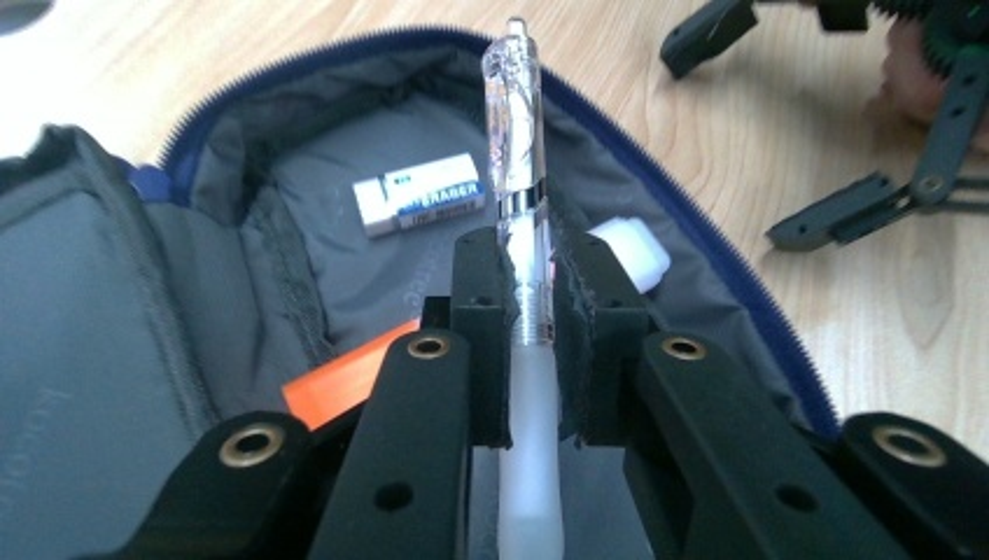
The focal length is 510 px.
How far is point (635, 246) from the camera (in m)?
0.160
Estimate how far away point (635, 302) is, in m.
0.083
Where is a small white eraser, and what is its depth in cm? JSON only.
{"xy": [623, 232], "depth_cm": 16.2}
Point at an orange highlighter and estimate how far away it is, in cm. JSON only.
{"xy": [332, 390], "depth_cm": 13.1}
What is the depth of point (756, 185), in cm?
21.2
